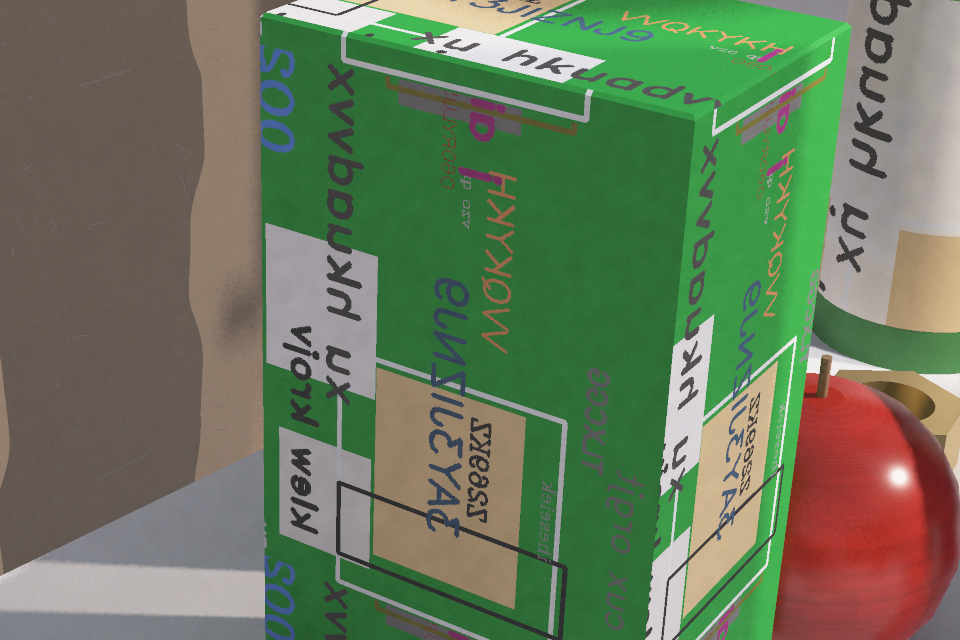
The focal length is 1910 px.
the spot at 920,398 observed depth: 55.4 cm
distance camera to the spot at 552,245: 33.1 cm
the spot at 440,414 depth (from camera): 35.9 cm
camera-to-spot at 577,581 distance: 35.5 cm
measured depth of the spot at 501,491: 35.8 cm
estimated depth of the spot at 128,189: 87.5 cm
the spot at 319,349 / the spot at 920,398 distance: 24.4 cm
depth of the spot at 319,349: 37.0 cm
